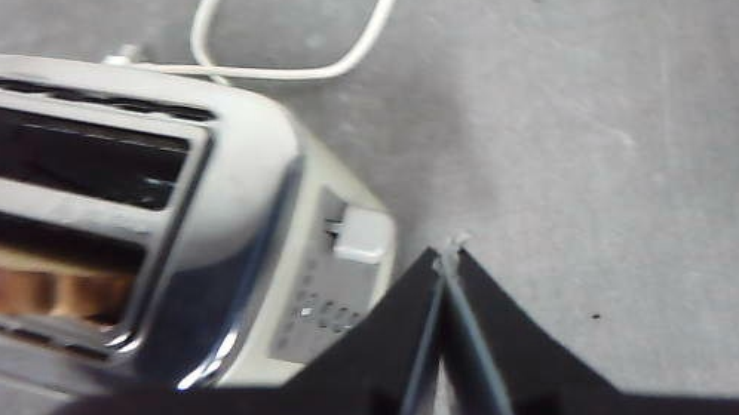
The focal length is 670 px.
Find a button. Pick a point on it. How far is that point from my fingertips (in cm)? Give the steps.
Where the fingertips would meet: at (456, 260), depth ≈ 13.4 cm
Button: at (359, 234), depth ≈ 33.6 cm
Ahead = object depth − fingertip depth = 33.6 − 13.4 = 20.2 cm
Right of the fingertips ≈ -4.9 cm
Down from the fingertips ≈ 2.6 cm
Total distance = √(ahead² + right² + down²) = √(20.2² + (-4.9)² + 2.6²) = 20.9 cm
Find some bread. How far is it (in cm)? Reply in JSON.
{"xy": [45, 294], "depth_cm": 27.8}
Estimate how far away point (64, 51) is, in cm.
60.9
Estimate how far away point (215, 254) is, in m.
0.299
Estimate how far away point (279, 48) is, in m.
0.565
